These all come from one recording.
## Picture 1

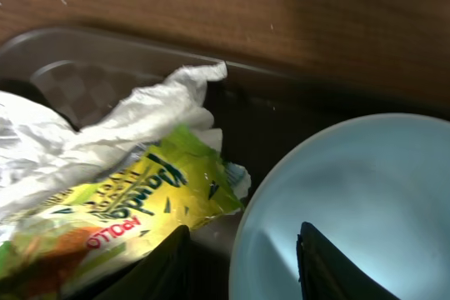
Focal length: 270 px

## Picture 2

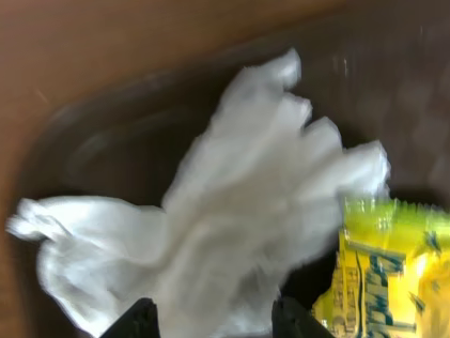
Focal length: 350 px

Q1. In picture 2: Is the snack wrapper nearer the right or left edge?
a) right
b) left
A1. a) right

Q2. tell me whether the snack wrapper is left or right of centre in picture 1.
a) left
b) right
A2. a) left

